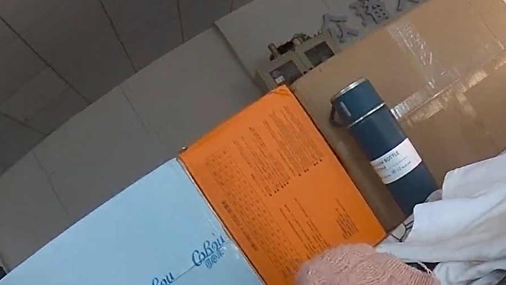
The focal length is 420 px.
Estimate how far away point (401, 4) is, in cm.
441.3
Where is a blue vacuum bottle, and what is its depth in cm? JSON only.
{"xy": [358, 107], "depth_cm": 54.4}
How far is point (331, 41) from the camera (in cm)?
394.2
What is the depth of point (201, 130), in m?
4.027
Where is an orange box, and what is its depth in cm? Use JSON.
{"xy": [277, 186], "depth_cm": 61.4}
